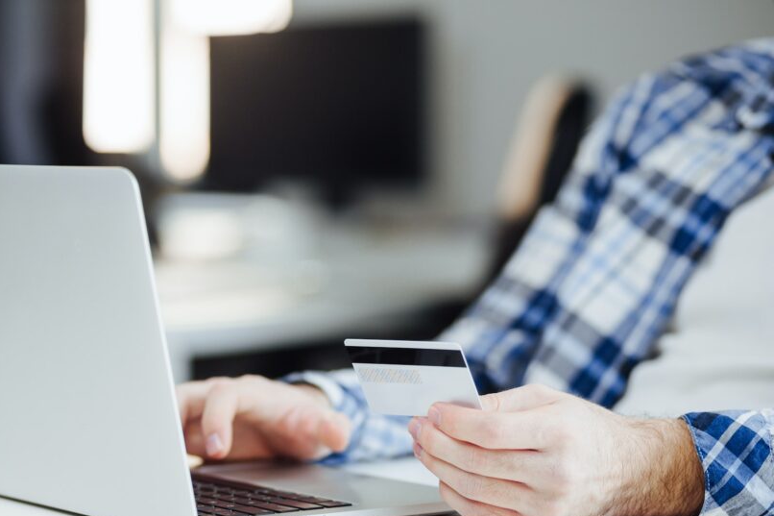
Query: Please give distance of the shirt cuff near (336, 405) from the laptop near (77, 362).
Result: ~0.36 metres.
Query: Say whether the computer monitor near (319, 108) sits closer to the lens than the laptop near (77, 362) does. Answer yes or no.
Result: No.
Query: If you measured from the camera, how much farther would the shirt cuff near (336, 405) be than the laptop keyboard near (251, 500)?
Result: ~0.24 metres.
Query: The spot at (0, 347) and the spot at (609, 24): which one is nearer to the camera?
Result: The spot at (0, 347).
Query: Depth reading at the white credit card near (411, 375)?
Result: ~1.13 metres.
